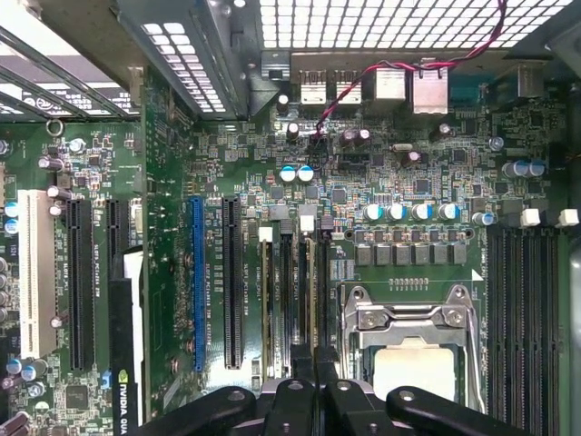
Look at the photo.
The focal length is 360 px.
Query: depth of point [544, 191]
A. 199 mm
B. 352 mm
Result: A
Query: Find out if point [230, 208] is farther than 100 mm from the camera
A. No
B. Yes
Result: B
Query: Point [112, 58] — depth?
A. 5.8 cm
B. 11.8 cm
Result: B
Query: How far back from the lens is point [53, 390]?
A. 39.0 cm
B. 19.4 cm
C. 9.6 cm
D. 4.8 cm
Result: B
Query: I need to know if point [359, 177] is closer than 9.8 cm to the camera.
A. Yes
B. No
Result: B
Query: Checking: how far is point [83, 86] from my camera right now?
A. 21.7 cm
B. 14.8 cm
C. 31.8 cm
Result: B
